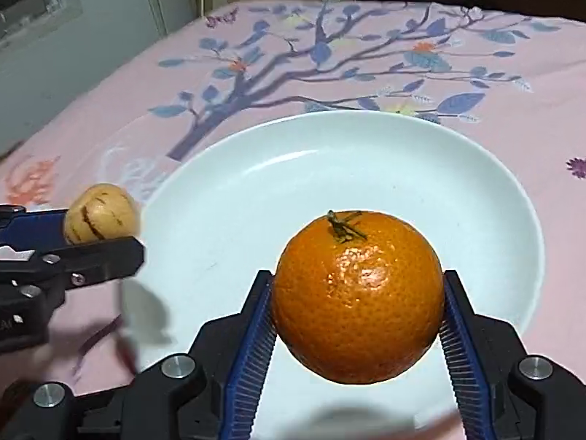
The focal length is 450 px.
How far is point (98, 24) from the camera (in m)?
1.26
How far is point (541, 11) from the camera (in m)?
1.18
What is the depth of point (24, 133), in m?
1.10
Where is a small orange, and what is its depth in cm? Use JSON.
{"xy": [358, 292], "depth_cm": 9.7}
